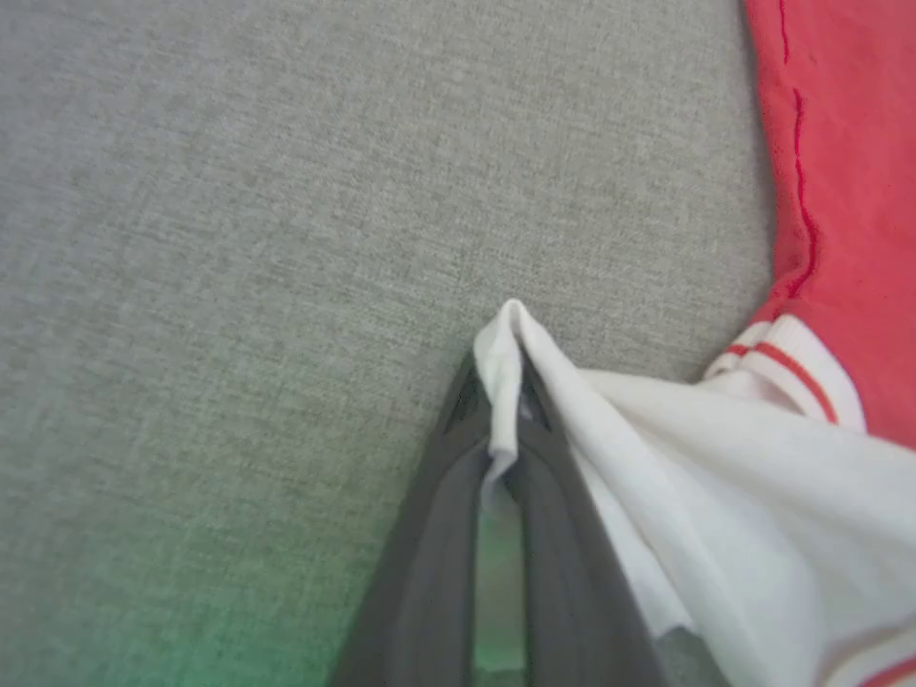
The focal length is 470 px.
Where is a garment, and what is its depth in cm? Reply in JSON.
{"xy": [811, 606], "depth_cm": 8.6}
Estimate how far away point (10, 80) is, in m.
0.099
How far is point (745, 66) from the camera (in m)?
0.134
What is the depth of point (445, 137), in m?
0.109
